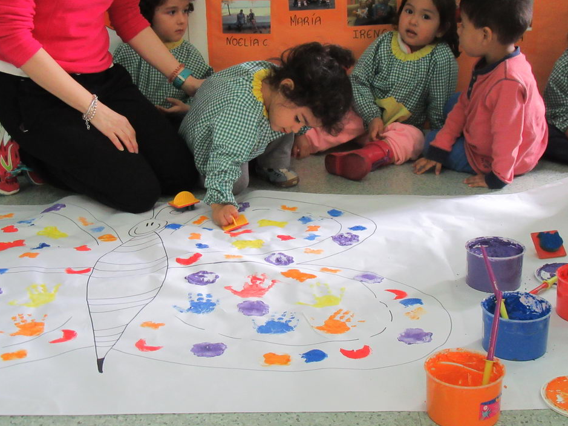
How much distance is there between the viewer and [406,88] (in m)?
2.05

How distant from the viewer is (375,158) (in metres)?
1.79

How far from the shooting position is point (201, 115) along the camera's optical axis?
1.62 meters

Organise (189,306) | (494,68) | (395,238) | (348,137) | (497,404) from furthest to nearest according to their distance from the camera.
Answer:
(348,137) → (494,68) → (395,238) → (189,306) → (497,404)

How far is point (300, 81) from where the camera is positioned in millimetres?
1443

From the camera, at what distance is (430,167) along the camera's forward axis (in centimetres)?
183

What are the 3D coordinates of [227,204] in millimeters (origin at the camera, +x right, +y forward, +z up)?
(-131, 1457, 19)

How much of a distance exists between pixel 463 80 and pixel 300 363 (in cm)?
154

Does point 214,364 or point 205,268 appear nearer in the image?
point 214,364

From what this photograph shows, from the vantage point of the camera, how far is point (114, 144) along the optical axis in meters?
1.51

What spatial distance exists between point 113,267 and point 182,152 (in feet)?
1.72

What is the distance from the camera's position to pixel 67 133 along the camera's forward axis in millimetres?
1488

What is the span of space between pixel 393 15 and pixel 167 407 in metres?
1.67

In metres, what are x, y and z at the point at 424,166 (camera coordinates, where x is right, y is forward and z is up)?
(0.40, 1.81, 0.13)

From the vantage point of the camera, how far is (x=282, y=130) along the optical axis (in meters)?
1.55

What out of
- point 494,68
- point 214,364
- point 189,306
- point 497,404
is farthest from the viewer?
point 494,68

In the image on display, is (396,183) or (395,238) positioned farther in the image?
(396,183)

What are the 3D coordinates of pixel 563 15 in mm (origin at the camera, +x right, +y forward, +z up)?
(910, 2072, 643)

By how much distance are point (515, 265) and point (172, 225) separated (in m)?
0.75

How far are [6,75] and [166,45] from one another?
65 cm

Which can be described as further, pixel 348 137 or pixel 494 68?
pixel 348 137

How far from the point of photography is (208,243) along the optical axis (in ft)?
4.37

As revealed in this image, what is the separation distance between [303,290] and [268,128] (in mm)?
567
